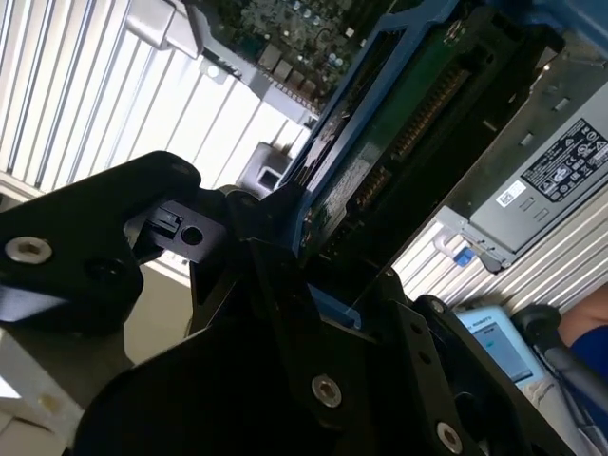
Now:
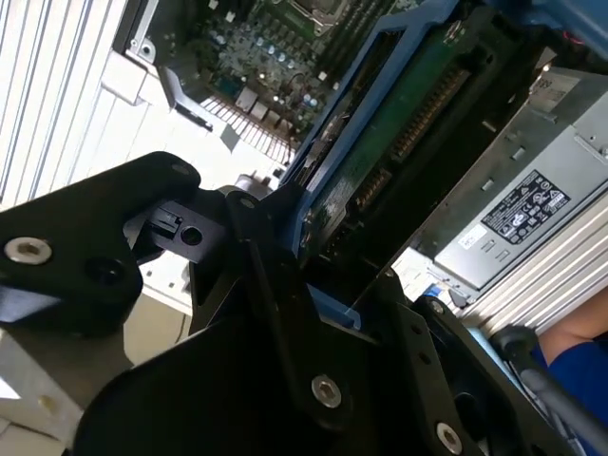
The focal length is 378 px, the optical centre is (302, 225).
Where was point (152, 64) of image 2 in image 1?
[180, 1]
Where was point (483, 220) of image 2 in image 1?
[522, 176]
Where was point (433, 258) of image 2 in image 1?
[468, 218]
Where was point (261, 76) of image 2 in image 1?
[285, 33]
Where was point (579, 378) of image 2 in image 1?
[602, 361]
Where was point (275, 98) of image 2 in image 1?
[300, 57]
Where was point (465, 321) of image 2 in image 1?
[486, 299]
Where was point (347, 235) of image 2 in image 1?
moved
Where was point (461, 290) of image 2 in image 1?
[496, 252]
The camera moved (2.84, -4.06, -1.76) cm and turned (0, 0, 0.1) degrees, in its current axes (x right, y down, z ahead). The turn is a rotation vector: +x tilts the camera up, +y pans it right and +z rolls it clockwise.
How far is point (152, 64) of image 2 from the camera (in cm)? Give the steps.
Match in image 1: (180, 1)
Lens distortion: small
Corrected for the turn = (180, 1) rotated by (0, 0, -0.1) degrees = (180, 1)
Shift in y = 1 - 64 = -63 px
Pixels from centre = 1 - 225 = -224 px
Depth = (focal length * move down - pixels from centre * move ahead) / shift = (378 * (-4.06) - (-224) * (-1.76)) / (-63) = (-1534.68 - 394.24) / (-63) = -1928.92 / (-63) = 30.6 cm
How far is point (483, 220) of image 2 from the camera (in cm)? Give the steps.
Match in image 1: (522, 176)
Lens distortion: small
Corrected for the turn = (522, 176) rotated by (0, 0, -0.1) degrees = (522, 176)
Shift in y = 176 - 220 = -44 px
Pixels from centre = 176 - 225 = -49 px
Depth = (focal length * move down - pixels from centre * move ahead) / shift = (378 * (-4.06) - (-49) * (-1.76)) / (-44) = (-1534.68 - 86.24) / (-44) = -1620.92 / (-44) = 36.8 cm
